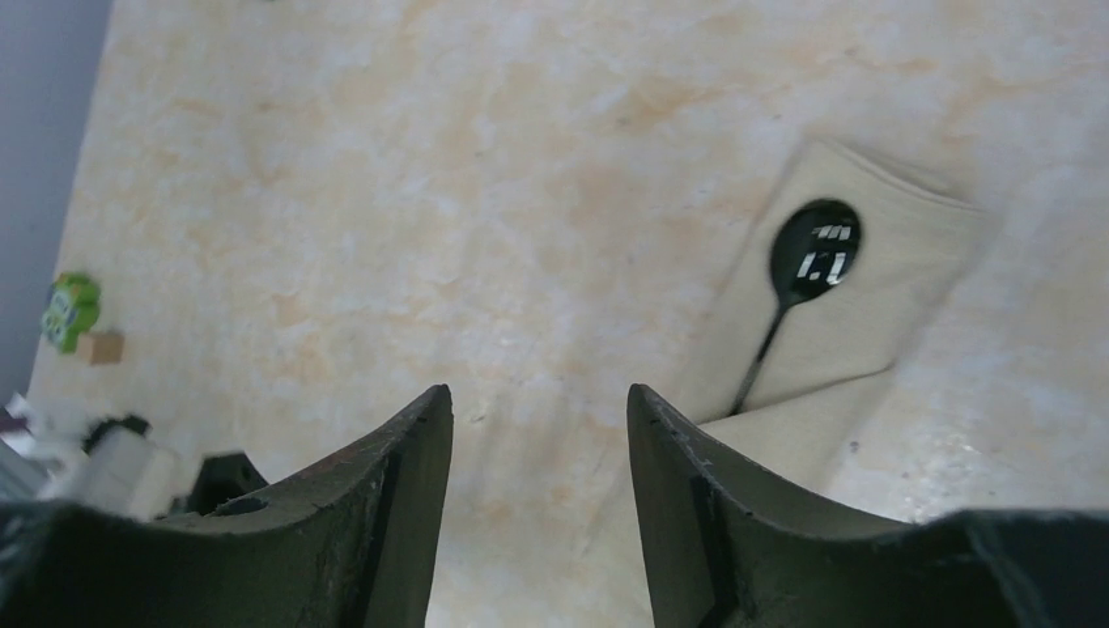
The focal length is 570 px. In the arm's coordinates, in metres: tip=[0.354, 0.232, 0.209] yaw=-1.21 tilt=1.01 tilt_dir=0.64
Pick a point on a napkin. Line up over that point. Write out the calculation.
Napkin: at (857, 308)
Spot straight below the gripper: (676, 380)
Gap right in the picture ~ 0.093 m
Gap up in the picture ~ 0.037 m
Picture right, in the arm's axes = (cos(yaw), sin(yaw)) = (cos(-1.21), sin(-1.21)) = (0.353, -0.936)
Picture up, in the arm's axes = (-sin(yaw), cos(yaw)) = (0.936, 0.353)
Move = gap right * picture right + gap up * picture up = 0.093 * (0.353, -0.936) + 0.037 * (0.936, 0.353) = (0.067, -0.074) m
Goal = tip + move = (0.354, 0.232) + (0.067, -0.074) = (0.421, 0.158) m
Distance to move = sqrt(0.067**2 + (-0.074)**2) = 0.100 m
Lined up before the move (within 0.02 m)? 0.100 >= 0.02, so no
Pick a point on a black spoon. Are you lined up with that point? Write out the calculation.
Black spoon: at (815, 254)
Spot straight below the gripper: (676, 380)
Gap right in the picture ~ 0.073 m
Gap up in the picture ~ 0.063 m
Picture right, in the arm's axes = (cos(yaw), sin(yaw)) = (cos(-1.21), sin(-1.21)) = (0.353, -0.936)
Picture up, in the arm's axes = (-sin(yaw), cos(yaw)) = (0.936, 0.353)
Move = gap right * picture right + gap up * picture up = 0.073 * (0.353, -0.936) + 0.063 * (0.936, 0.353) = (0.085, -0.046) m
Goal = tip + move = (0.354, 0.232) + (0.085, -0.046) = (0.439, 0.186) m
Distance to move = sqrt(0.085**2 + (-0.046)**2) = 0.097 m
Lined up (within 0.02 m)? 0.097 >= 0.02, so no
